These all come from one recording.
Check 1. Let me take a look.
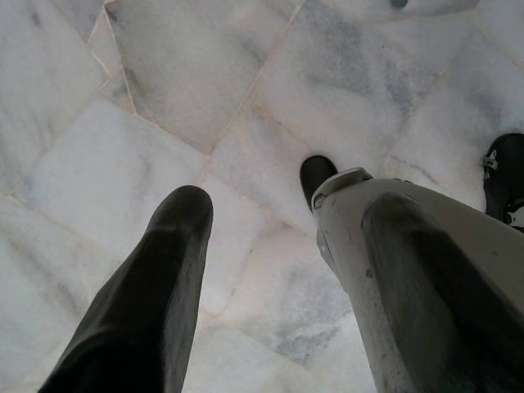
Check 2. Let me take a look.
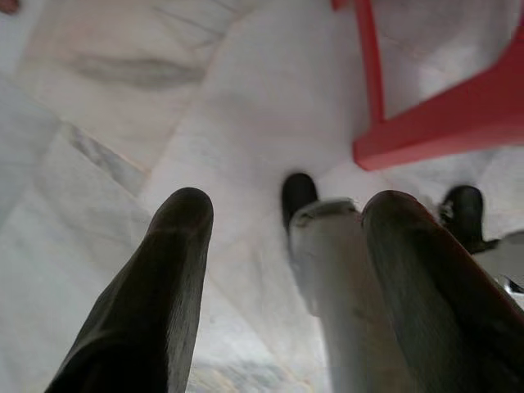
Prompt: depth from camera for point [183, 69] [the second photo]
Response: about 23.9 inches

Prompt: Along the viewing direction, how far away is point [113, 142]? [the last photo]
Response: about 24.8 inches

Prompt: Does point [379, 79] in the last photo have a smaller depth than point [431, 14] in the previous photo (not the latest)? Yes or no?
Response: yes

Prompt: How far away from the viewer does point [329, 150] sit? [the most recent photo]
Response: about 24.0 inches

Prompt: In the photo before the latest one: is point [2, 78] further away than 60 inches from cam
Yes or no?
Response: no

